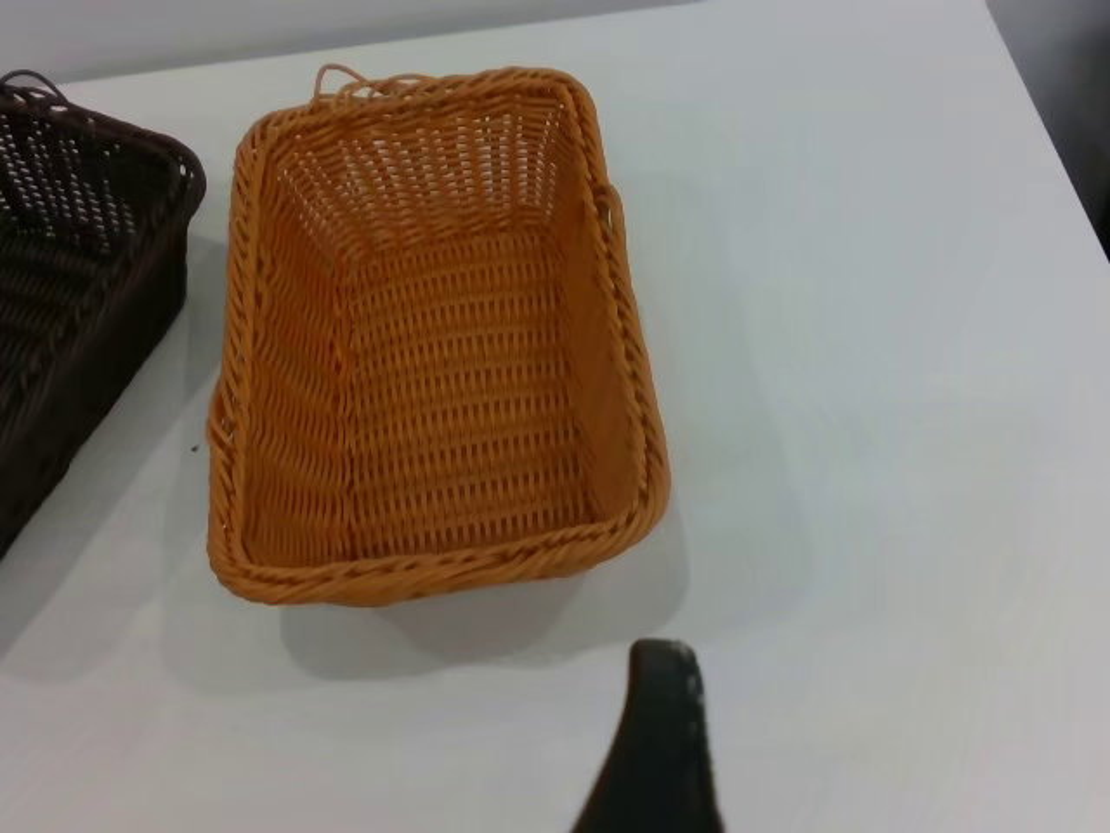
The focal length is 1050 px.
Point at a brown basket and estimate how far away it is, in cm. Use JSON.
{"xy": [436, 347], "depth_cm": 59.2}
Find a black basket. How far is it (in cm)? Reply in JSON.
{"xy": [71, 280], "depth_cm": 64.6}
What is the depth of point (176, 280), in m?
0.604
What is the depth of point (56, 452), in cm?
55.4
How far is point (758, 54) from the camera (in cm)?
70.5
